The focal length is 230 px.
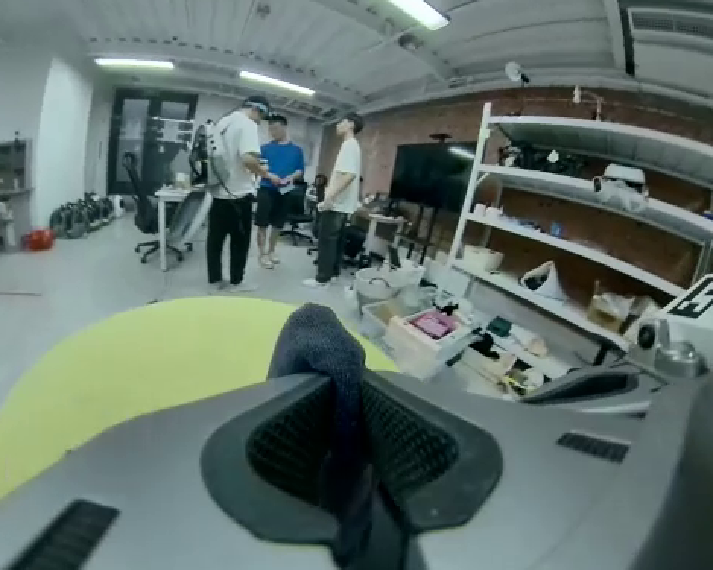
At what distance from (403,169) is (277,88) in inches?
132.98

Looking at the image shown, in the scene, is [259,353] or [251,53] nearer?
[259,353]

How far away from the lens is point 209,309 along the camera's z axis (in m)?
0.453

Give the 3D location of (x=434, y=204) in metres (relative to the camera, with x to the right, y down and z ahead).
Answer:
(0.938, -0.951, 2.601)

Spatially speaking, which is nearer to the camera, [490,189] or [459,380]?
[459,380]

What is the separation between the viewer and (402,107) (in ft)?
10.867

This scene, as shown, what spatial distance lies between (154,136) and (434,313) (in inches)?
245.46

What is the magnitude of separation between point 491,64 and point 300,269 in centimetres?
365.3

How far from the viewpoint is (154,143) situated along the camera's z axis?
3444 millimetres

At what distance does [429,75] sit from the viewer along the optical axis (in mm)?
2650

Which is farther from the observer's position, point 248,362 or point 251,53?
point 251,53

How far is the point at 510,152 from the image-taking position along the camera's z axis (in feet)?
5.367

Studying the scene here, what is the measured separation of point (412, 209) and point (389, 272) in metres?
1.576

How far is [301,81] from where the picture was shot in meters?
3.176

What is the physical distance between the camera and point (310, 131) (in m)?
5.224

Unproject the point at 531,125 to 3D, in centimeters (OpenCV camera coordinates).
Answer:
(150.5, -129.7, 142.7)

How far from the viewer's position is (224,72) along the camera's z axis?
283.4 cm
